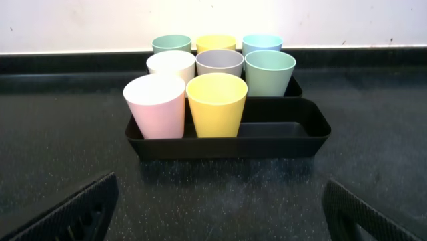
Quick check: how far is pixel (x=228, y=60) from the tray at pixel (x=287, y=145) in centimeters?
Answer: The distance is about 17.5 centimeters.
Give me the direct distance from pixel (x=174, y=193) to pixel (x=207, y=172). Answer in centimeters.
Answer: About 5.0 centimeters.
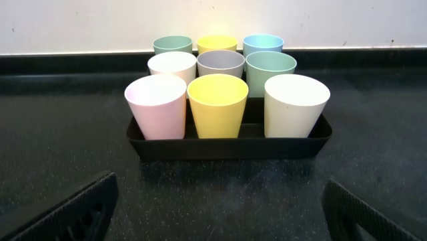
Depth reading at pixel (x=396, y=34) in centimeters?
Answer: About 45.3 centimeters from the camera.
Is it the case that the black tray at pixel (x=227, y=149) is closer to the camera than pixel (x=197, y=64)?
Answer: yes
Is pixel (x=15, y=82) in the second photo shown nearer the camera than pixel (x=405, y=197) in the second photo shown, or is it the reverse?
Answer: Pixel (x=405, y=197) in the second photo shown is the nearer one.
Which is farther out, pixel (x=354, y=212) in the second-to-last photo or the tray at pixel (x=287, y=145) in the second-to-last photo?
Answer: I'd go with the tray at pixel (x=287, y=145) in the second-to-last photo.
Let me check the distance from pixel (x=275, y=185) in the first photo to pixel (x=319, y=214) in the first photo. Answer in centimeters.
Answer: Estimated: 5.4 centimeters.
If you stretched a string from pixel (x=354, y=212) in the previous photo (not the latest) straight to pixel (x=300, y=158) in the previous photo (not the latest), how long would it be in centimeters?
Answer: ~24.2 centimeters
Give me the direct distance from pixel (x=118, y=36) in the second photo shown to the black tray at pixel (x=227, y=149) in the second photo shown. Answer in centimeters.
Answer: 36.0 centimeters
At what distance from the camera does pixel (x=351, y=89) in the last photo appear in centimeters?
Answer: It's 42.6 centimeters away.
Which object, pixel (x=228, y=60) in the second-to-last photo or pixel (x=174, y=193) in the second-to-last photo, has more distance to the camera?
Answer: Pixel (x=228, y=60) in the second-to-last photo, I'd say.
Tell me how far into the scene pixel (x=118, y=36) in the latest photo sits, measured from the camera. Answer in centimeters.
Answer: Roughly 46.3 centimeters.
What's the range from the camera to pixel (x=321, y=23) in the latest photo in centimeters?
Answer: 44.2 centimeters, roughly.
